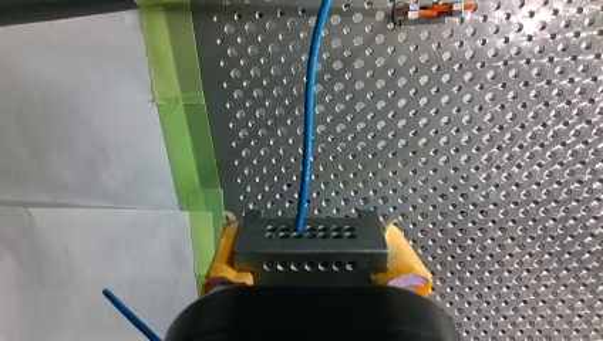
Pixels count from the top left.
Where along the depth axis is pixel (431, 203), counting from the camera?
44.7 centimeters
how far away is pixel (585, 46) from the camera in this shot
38.2 centimeters
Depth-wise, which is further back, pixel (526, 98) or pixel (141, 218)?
Pixel (141, 218)
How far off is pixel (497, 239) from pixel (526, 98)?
14.8 centimeters
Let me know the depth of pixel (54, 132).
46.1 centimeters
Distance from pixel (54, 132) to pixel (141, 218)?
12.8 centimeters
